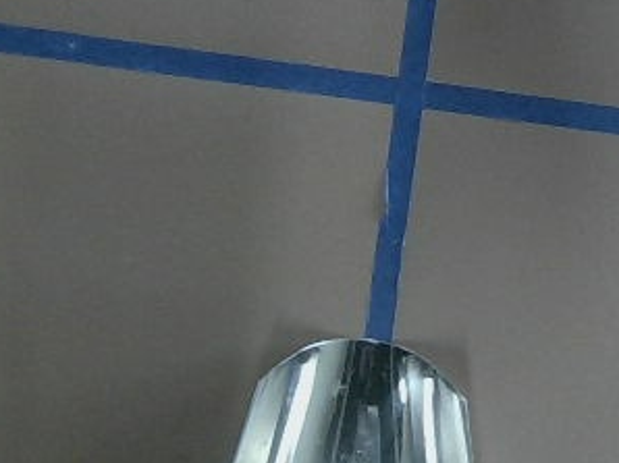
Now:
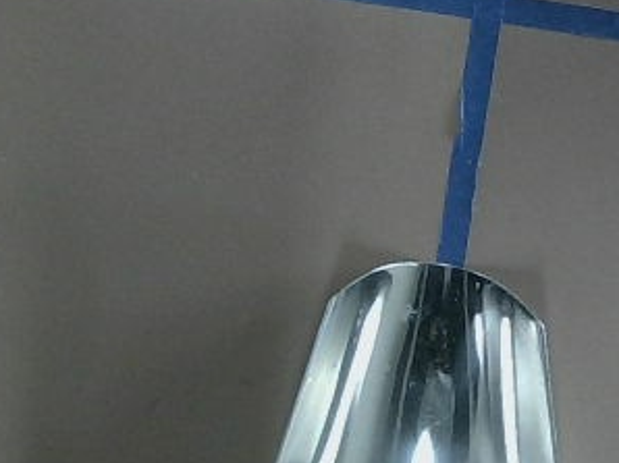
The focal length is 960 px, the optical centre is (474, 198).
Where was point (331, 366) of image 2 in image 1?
[262, 442]
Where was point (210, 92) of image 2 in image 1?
[144, 179]
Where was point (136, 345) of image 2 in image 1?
[73, 425]
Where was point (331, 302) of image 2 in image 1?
[262, 379]
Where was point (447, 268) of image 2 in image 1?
[374, 344]
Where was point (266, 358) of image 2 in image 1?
[201, 434]
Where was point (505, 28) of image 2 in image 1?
[427, 113]
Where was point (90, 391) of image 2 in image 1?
out of view
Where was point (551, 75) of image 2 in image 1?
[471, 157]
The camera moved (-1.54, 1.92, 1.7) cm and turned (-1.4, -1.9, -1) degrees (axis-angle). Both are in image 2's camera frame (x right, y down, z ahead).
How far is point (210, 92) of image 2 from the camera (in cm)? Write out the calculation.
In image 1: (144, 179)
Lens distortion: small
Corrected for the turn = (144, 179) rotated by (1.4, 1.9, 1) degrees = (180, 150)
Shift in y = 150 − 92 = 58 px
Pixels from centre = 150 − 198 = -48 px
Depth = (focal length × move down − pixels from centre × move ahead) / shift = (960 × 1.92 − (-48) × 1.7) / 58 = (1843.2 − (-81.6)) / 58 = 1924.8 / 58 = 33.2 cm
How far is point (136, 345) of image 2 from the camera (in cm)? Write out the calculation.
In image 1: (73, 425)
Lens distortion: small
Corrected for the turn = (73, 425) rotated by (1.4, 1.9, 1) degrees = (108, 391)
Shift in y = 391 − 345 = 46 px
Pixels from centre = 391 − 198 = 193 px
Depth = (focal length × move down − pixels from centre × move ahead) / shift = (960 × 1.92 − 193 × 1.7) / 46 = (1843.2 − 328.1) / 46 = 1515.1 / 46 = 32.9 cm
